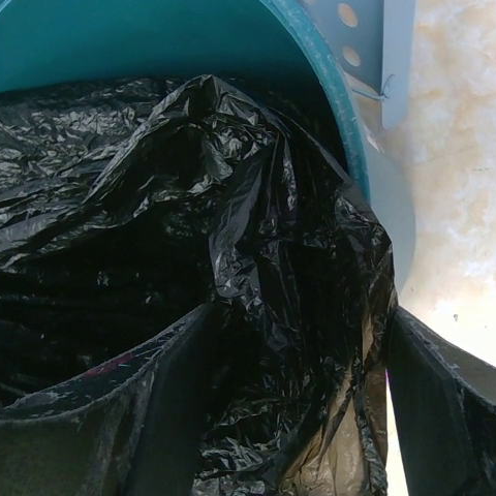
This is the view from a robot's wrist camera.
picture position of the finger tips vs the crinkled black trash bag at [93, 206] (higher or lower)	lower
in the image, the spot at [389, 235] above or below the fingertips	above
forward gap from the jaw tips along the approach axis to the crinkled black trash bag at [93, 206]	1.6 inches
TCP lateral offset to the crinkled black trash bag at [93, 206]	3.1 inches left
